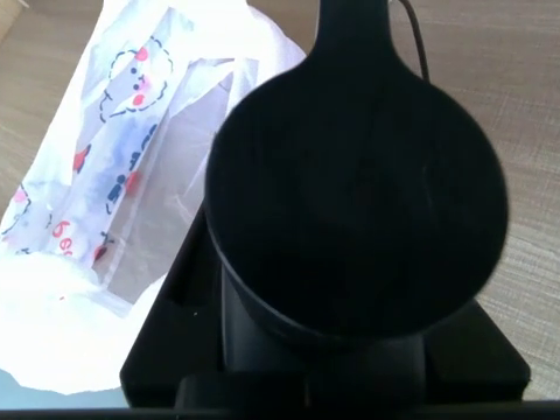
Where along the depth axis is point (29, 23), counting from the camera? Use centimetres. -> 59.3
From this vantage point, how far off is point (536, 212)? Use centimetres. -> 24.9
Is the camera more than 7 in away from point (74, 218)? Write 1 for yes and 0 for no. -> 1
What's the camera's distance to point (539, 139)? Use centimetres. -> 26.1
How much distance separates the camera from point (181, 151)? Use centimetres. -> 38.4
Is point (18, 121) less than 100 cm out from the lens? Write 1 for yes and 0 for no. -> 1
